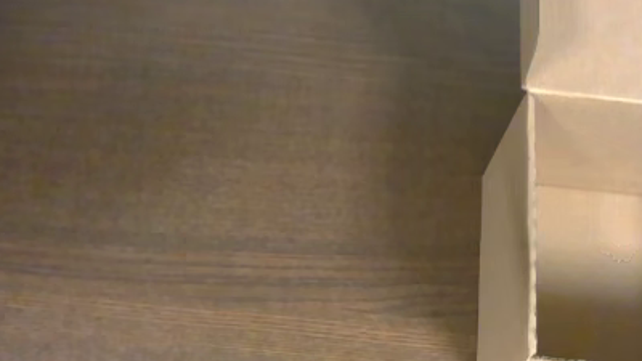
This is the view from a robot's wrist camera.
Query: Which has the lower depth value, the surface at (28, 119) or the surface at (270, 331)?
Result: surface at (270, 331)
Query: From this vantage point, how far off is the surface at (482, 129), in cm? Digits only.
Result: 36.4
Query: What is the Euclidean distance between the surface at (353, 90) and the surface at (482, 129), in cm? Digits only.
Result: 9.7
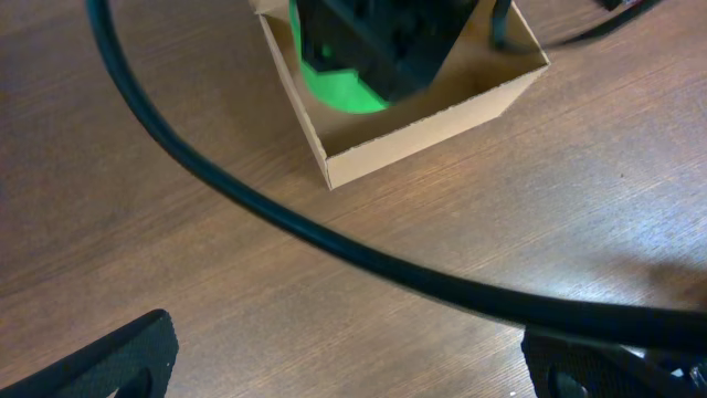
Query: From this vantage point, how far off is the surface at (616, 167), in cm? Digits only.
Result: 36.8
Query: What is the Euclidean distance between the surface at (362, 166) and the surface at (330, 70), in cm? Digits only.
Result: 12.6
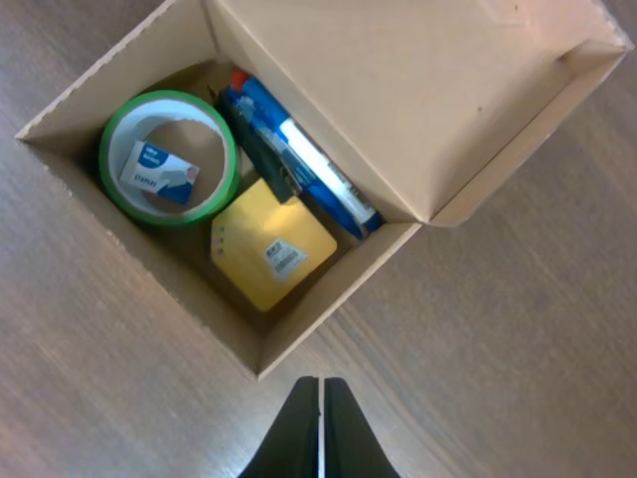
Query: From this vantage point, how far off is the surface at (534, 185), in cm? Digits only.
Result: 36.1
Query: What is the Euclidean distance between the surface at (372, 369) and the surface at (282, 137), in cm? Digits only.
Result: 20.1
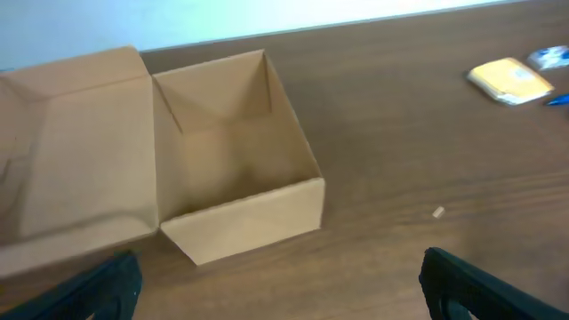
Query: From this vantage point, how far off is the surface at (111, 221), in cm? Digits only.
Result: 22.0
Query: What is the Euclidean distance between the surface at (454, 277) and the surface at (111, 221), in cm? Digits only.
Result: 22.9
